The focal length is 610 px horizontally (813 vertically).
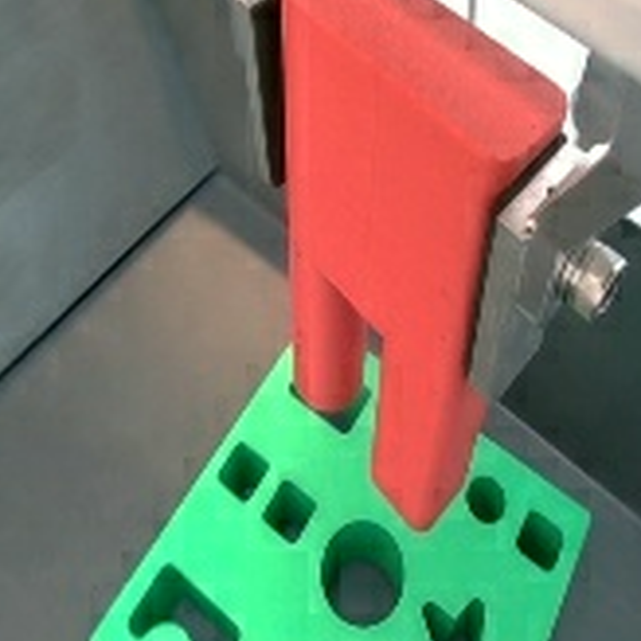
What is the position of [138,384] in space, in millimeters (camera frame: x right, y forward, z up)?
(-148, 507, -40)

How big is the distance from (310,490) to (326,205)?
0.928 ft

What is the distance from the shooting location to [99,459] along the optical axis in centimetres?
47.5

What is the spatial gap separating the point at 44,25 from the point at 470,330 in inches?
21.12

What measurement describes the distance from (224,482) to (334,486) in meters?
0.077

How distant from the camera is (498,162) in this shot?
10.3 centimetres

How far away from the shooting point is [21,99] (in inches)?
21.08

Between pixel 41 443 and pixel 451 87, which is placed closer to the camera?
pixel 451 87

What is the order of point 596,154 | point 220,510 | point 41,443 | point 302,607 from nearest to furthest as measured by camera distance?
point 596,154 → point 302,607 → point 220,510 → point 41,443

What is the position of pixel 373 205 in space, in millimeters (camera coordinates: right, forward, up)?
(11, 129, 18)

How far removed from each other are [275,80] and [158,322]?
0.408m

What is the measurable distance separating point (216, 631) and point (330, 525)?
94 mm

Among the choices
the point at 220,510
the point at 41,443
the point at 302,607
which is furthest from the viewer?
the point at 41,443

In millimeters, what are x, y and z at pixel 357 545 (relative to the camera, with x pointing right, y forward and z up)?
(26, 414, -116)

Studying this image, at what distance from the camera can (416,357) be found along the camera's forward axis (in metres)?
0.139

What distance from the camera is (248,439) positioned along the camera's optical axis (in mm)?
423

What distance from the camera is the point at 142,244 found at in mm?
579

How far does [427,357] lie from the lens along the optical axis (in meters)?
0.136

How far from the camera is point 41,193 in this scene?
537mm

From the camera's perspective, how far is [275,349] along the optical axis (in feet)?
1.703

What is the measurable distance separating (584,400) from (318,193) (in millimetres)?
363

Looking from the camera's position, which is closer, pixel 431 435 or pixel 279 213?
pixel 431 435

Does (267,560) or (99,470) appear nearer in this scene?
(267,560)
